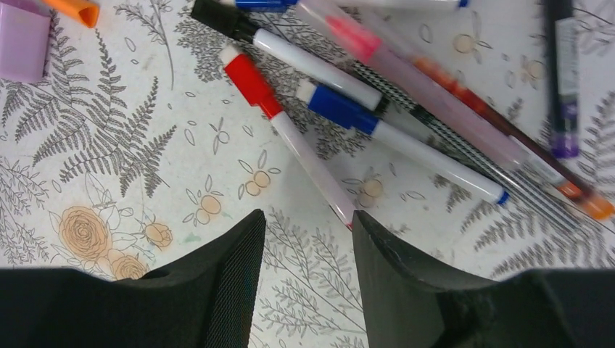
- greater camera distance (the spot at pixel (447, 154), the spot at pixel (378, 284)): the spot at pixel (447, 154)
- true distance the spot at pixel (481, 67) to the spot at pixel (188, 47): 5.8 in
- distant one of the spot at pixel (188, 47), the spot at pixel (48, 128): the spot at pixel (48, 128)
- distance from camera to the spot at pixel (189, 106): 6.9 in
